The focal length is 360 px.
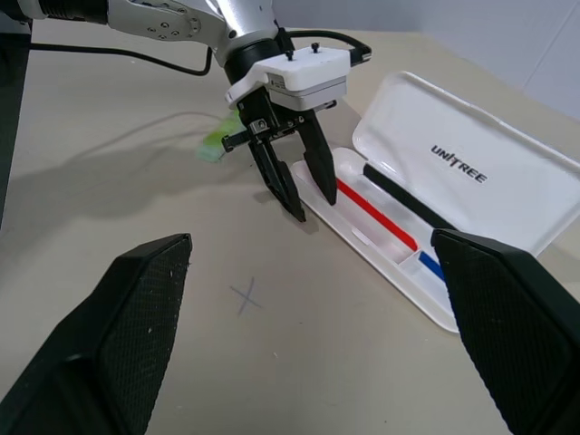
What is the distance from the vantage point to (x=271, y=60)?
0.758 feet

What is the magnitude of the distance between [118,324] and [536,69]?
79.1 centimetres

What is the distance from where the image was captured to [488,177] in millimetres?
296

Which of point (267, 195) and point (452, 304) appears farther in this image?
point (267, 195)

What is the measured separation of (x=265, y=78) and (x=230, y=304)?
0.493 ft

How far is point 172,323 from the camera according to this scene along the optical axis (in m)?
0.087

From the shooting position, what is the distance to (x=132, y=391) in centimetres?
6.4

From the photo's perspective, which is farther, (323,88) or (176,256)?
(323,88)

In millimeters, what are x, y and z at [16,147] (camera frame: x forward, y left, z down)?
(322, 244, -64)

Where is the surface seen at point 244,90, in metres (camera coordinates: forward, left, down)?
(0.258, 0.029, -0.092)

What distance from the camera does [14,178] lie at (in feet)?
0.963

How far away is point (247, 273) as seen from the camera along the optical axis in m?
0.259

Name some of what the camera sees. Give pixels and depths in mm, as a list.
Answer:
- black strip [403, 201]: 337 mm
- faint pencil cross [244, 296]: 244 mm

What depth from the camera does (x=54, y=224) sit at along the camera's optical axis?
0.875ft

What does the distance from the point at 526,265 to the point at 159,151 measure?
33.4cm

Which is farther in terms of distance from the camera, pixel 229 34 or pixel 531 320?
pixel 229 34

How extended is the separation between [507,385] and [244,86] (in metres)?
0.237

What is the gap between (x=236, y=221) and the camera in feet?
0.971
